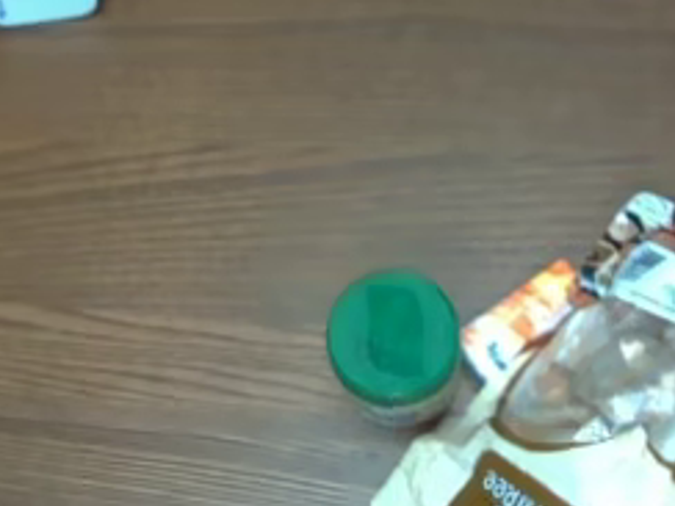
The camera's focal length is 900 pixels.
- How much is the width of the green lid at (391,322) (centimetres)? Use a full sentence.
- The green lid at (391,322) measures 6 centimeters across.
